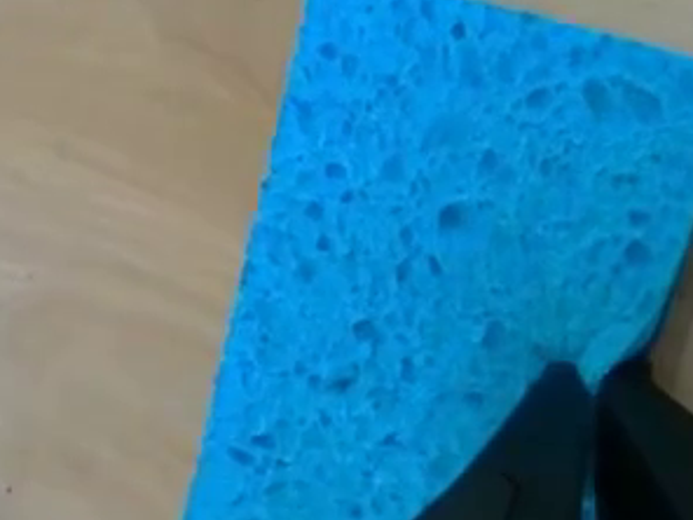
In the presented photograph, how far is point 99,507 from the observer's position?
0.173 meters

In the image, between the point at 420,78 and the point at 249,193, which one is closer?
the point at 420,78

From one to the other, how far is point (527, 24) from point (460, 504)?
6.4 cm

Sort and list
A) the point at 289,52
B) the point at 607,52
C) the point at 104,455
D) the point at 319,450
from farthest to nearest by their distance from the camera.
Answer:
the point at 104,455, the point at 289,52, the point at 319,450, the point at 607,52

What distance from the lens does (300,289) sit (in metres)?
0.118

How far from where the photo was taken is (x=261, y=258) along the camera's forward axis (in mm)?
121

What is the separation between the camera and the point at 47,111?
180 millimetres

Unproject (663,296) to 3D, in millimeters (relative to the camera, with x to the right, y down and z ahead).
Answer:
(41, 5, 92)

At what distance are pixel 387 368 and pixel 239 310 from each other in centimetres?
2.6

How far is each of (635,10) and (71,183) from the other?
0.124 m

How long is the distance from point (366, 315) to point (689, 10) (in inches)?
2.51

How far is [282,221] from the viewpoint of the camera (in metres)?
0.119

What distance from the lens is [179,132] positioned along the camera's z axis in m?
0.157

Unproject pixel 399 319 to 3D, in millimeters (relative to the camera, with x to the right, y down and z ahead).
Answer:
(8, 9, 110)

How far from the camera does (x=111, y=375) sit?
0.170 metres

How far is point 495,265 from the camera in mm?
103

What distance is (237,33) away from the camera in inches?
5.83

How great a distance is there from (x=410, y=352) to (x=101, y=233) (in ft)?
0.284

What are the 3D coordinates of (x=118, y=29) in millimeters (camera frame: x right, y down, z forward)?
(-45, -47, 167)

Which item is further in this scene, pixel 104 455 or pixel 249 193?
pixel 104 455

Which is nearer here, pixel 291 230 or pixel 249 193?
pixel 291 230

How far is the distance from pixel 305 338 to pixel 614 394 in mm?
49

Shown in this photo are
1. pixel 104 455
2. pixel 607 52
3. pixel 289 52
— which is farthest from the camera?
pixel 104 455
